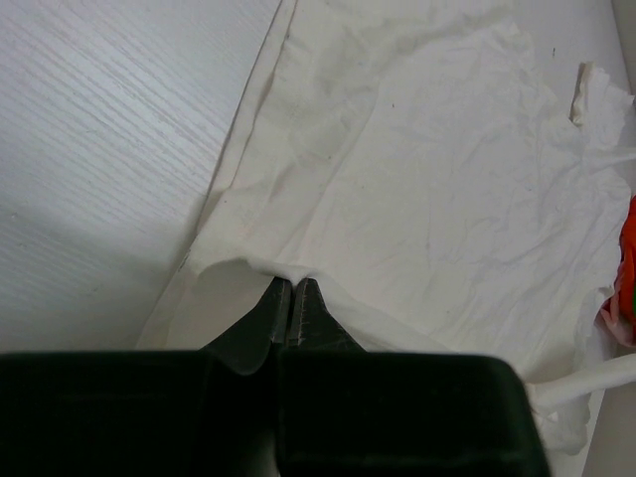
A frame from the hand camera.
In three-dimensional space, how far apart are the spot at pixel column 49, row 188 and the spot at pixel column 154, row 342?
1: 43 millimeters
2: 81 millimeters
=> 2: 81 millimeters
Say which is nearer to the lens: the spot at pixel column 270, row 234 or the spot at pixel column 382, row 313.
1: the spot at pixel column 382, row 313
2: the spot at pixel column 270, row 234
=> 2: the spot at pixel column 270, row 234
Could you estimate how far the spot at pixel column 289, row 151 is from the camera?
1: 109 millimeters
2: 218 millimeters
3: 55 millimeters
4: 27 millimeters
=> 2: 218 millimeters
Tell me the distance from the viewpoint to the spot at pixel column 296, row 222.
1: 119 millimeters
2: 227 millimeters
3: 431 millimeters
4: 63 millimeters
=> 2: 227 millimeters
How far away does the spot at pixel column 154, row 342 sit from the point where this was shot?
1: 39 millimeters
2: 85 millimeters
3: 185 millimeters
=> 3: 185 millimeters
